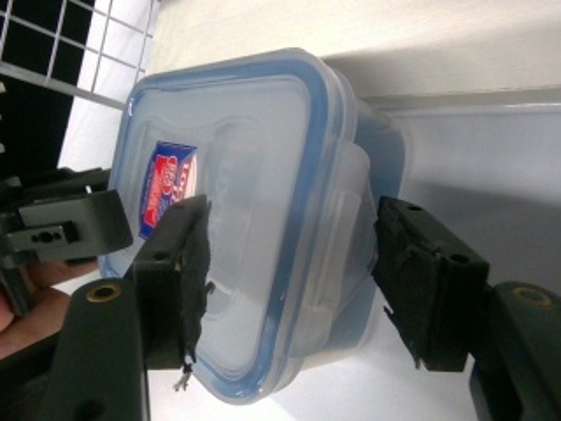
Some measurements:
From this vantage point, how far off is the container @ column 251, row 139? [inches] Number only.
3.4
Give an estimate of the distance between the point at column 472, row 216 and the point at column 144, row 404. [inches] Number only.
3.9
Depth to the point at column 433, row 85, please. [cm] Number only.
11.1
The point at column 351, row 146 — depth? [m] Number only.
0.075
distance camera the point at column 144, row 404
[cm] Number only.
4.6
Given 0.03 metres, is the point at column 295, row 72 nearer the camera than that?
No
